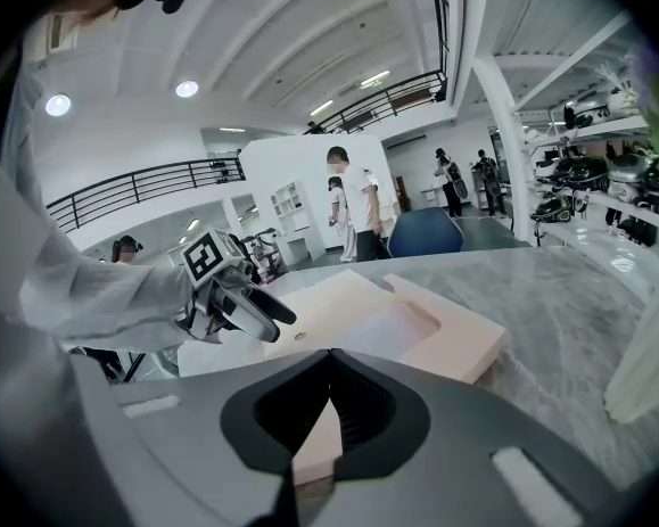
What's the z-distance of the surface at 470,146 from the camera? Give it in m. 3.1
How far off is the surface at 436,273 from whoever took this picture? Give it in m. 0.4
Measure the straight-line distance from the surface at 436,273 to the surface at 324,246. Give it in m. 3.9
